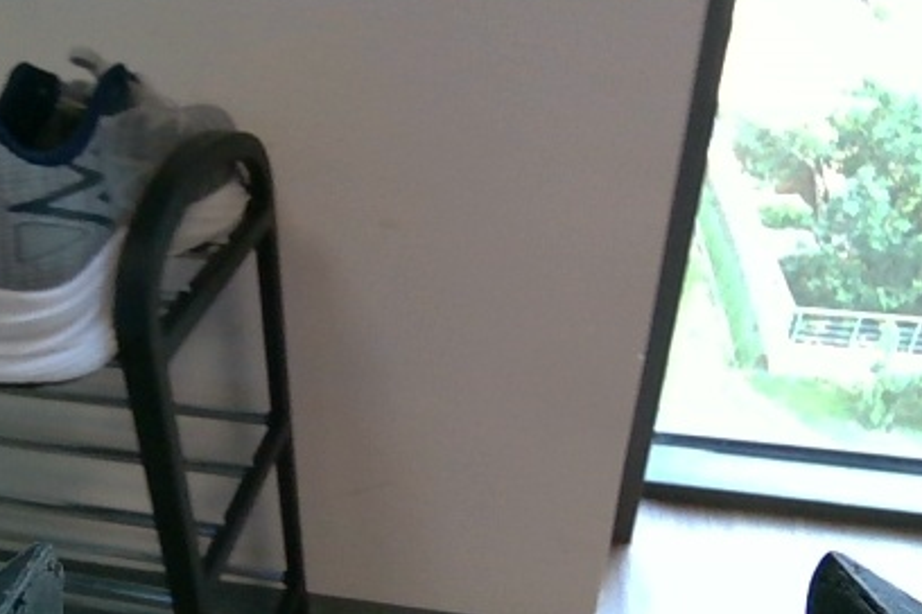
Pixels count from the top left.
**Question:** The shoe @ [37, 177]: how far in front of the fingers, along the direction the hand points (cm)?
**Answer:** 28.5

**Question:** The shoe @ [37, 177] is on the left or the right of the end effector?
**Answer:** left

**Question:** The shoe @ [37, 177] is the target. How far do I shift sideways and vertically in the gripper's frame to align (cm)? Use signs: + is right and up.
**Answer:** -14.2, -4.6

